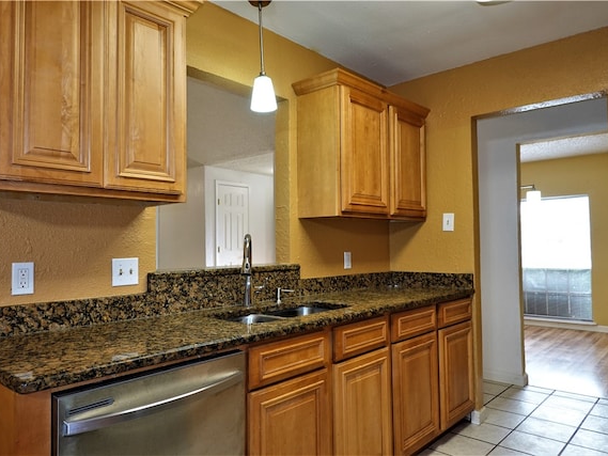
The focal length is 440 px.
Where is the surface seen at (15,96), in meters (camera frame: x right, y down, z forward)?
(-0.83, -0.38, 1.26)

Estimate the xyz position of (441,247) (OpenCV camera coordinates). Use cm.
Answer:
(97, 14, 316)

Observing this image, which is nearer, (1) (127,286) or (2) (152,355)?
(2) (152,355)

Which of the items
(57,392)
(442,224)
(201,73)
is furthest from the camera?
(442,224)

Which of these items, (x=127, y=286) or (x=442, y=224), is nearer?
(x=127, y=286)

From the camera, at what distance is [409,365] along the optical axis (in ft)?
7.87

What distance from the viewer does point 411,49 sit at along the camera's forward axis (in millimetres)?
2815

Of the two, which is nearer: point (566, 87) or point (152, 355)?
point (152, 355)

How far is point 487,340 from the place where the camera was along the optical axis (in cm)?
397

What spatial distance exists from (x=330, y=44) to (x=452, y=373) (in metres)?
2.15

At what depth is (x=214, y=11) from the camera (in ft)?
7.28

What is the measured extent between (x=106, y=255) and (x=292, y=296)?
3.70 ft

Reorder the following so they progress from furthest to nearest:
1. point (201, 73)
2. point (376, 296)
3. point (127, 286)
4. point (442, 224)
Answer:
point (442, 224) > point (376, 296) > point (201, 73) > point (127, 286)

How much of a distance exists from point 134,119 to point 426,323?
6.19 ft

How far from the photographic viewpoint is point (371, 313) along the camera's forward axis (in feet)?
6.99

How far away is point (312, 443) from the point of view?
1815 mm

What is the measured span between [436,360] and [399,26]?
1926mm

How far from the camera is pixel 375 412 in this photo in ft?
7.09

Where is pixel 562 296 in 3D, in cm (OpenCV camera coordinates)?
(357, 94, 623)

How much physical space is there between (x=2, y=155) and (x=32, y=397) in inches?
26.4

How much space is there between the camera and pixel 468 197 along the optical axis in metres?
3.04

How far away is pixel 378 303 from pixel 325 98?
118 cm

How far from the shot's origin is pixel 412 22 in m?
2.46
